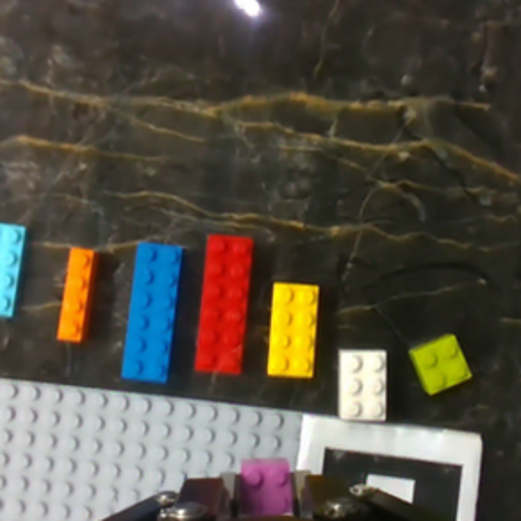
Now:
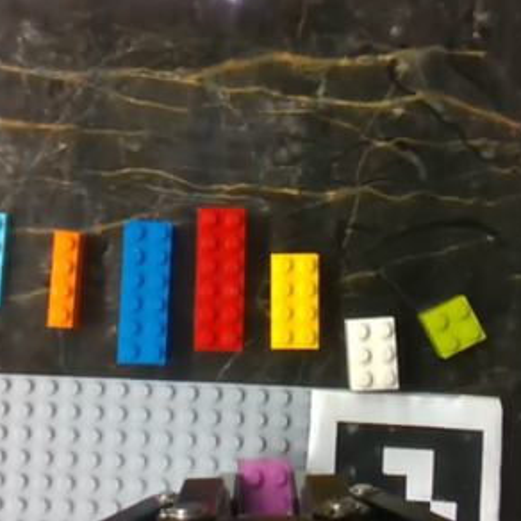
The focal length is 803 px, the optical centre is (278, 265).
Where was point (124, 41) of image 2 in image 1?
[148, 71]
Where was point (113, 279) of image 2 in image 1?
[122, 296]
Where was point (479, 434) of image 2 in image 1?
[458, 468]
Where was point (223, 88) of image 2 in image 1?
[240, 121]
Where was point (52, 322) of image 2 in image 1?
[62, 334]
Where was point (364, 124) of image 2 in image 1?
[371, 165]
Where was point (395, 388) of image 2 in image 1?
[382, 419]
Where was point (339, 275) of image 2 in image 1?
[337, 307]
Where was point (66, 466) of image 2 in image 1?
[66, 473]
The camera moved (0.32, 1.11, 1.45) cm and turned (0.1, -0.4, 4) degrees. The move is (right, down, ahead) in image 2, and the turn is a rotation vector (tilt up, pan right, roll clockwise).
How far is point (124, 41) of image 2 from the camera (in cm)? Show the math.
Match in image 1: (148, 71)
Lens distortion: small
Corrected for the turn = (148, 71) rotated by (-0.1, 0.4, -4) degrees = (141, 82)
Parallax in y = 82 − 41 = 41 px
Pixels from centre = 82 − 265 = -183 px
Depth = (focal length × move down − pixels from centre × move ahead) ÷ parallax = (803 × 1.11 − (-183) × 1.45) ÷ 41 = (891.33 − (-265.35)) ÷ 41 = 1156.68 ÷ 41 = 28.2 cm
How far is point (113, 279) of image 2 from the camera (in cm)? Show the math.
Match in image 1: (122, 296)
Lens distortion: small
Corrected for the turn = (122, 296) rotated by (-0.1, 0.4, -4) degrees = (130, 308)
Parallax in y = 308 − 279 = 29 px
Pixels from centre = 308 − 265 = 43 px
Depth = (focal length × move down − pixels from centre × move ahead) ÷ parallax = (803 × 1.11 − 43 × 1.45) ÷ 29 = (891.33 − 62.35) ÷ 29 = 828.98 ÷ 29 = 28.6 cm
